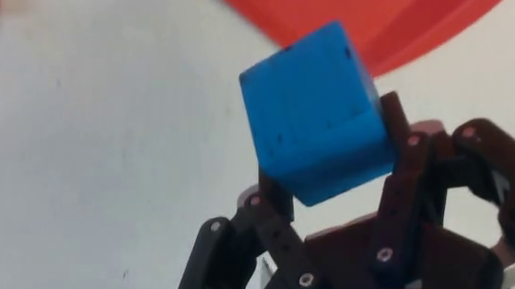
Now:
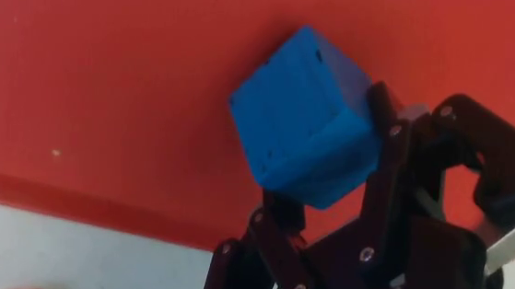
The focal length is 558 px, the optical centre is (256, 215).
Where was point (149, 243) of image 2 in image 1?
out of view
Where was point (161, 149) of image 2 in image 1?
out of view
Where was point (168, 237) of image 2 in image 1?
out of view
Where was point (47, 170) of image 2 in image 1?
out of view
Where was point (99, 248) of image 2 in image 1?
out of view
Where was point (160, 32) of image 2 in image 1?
out of view
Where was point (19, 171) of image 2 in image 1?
out of view
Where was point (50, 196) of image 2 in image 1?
out of view
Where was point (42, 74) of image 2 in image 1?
out of view
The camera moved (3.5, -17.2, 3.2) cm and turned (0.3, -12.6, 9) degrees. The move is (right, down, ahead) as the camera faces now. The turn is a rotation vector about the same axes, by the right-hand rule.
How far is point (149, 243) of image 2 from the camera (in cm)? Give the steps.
Same point in image 1: out of view, so can't triangulate
Depth by eye ~ 35.4 cm
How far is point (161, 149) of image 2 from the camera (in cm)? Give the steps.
Same point in image 1: out of view, so can't triangulate
Depth by eye ~ 30.0 cm
